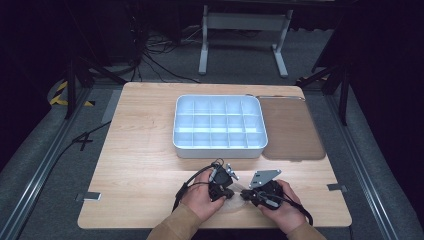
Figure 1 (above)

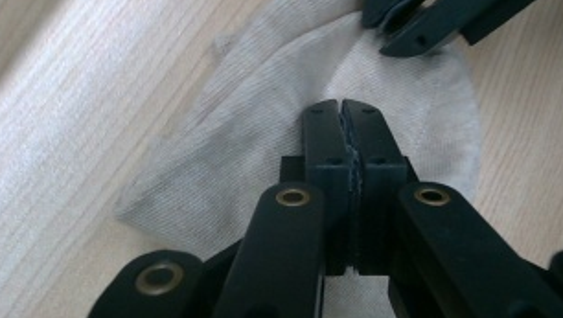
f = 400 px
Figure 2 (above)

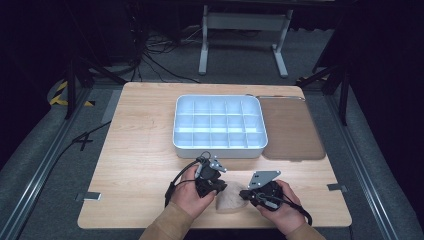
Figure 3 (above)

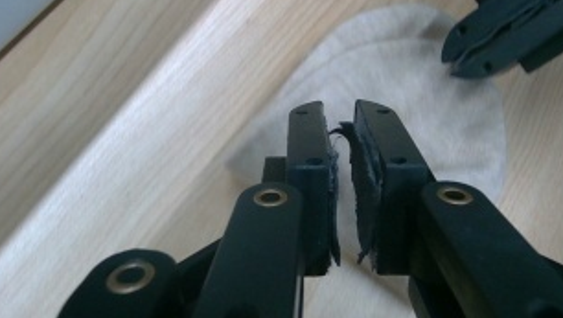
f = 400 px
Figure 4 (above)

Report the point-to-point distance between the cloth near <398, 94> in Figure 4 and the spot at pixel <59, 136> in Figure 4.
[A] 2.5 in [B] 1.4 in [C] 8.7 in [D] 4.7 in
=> D
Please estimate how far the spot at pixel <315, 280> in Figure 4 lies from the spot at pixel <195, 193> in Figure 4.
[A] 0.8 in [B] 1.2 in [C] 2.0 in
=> C
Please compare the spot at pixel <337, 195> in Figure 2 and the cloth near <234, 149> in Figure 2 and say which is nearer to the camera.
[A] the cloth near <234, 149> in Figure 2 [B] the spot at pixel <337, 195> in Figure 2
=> B
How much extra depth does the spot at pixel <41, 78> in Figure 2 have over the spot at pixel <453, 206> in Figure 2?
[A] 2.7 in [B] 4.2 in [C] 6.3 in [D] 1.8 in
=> D
